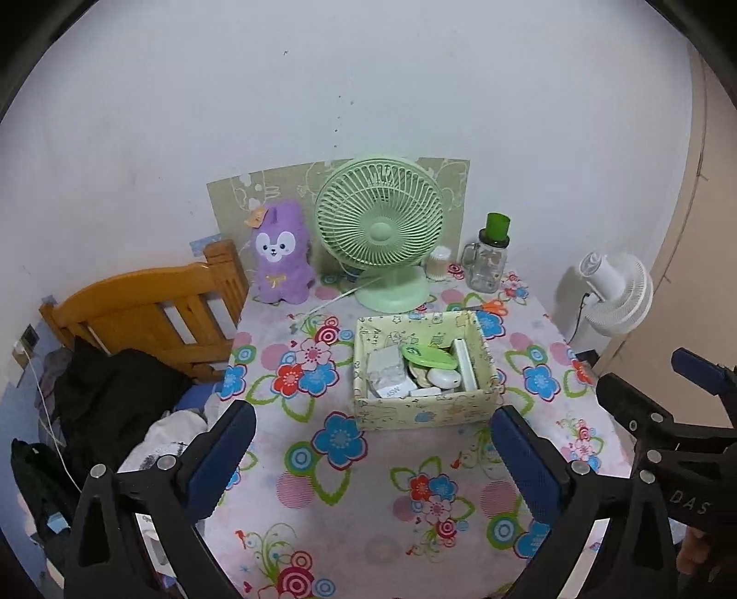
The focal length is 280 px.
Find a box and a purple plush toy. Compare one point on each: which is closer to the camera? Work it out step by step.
Box: at (436, 329), depth ~ 46.6 cm
Purple plush toy: at (285, 273), depth ~ 58.3 cm
Compare the depths: 46.6 < 58.3
Closer to the camera: box
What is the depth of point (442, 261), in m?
0.644
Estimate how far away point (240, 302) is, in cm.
68.1
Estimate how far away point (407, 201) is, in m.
0.387
